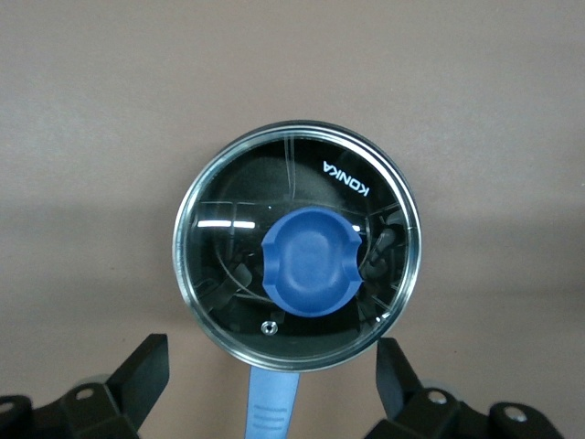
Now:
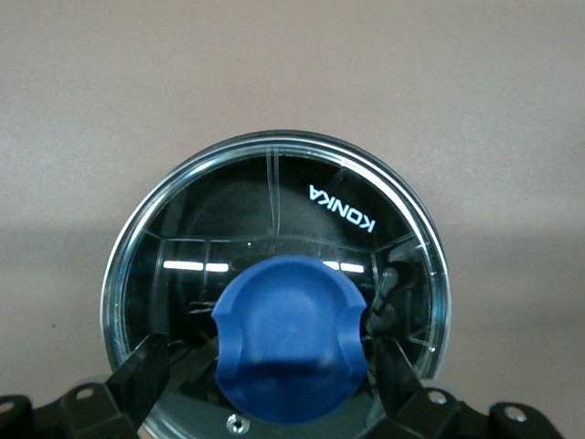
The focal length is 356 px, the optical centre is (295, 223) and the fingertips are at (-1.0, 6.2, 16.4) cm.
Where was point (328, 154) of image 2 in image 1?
[337, 138]
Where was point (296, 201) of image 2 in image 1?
[307, 173]
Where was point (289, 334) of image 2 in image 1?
[310, 259]
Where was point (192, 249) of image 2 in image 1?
[224, 210]
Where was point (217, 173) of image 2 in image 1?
[253, 151]
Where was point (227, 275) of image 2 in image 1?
[253, 230]
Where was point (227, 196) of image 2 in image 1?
[252, 168]
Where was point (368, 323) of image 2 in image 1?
[363, 269]
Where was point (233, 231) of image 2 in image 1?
[256, 196]
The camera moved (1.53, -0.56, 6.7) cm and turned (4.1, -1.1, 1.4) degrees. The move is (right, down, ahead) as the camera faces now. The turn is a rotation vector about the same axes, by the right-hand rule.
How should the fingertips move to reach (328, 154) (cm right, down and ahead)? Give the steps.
In image 1: (337, 138)
Lens distortion: small
Without the rotation = (337, 138) rotated by (-4.1, 1.1, -1.4) degrees = (342, 163)
Shift in x = 342 - 328 = 14 px
Pixels from centre = 342 - 295 = 47 px
Depth = (focal length × move right - pixels from centre × move ahead) / shift = (356 × 1.53 - 47 × 6.7) / 14 = (544.68 - 314.9) / 14 = 229.78 / 14 = 16.4 cm
Right of the camera = (x - centre x) × depth / focal length = (328 - 295) × 16.4 / 356 = 1.5 cm
Down from the camera = (y - centre y) × depth / focal length = (154 - 223) × 16.4 / 356 = -3.2 cm
From the fingertips = (right, down, depth) - fingertips = (1.5, -3.2, 16.4) - (-1.0, 6.2, 16.4) = (2.5, -9.4, 0.0) cm
Between the fingers? no
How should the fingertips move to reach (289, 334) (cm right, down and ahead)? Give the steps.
In image 1: (310, 259)
Lens distortion: small
Without the rotation = (310, 259) rotated by (-4.1, 1.1, -1.4) degrees = (318, 285)
Shift in y = 285 - 334 = -49 px
Pixels from centre = 285 - 223 = 62 px
Depth = (focal length × move down - pixels from centre × move ahead) / shift = (356 × (-0.56) - 62 × 6.7) / (-49) = (-199.36 - 415.4) / (-49) = -614.76 / (-49) = 12.5 cm
Right of the camera = (x - centre x) × depth / focal length = (289 - 295) × 12.5 / 356 = -0.2 cm
Down from the camera = (y - centre y) × depth / focal length = (334 - 223) × 12.5 / 356 = 3.9 cm
From the fingertips = (right, down, depth) - fingertips = (-0.2, 3.9, 12.5) - (-1.0, 6.2, 16.4) = (0.8, -2.3, -3.9) cm
Between the fingers? no
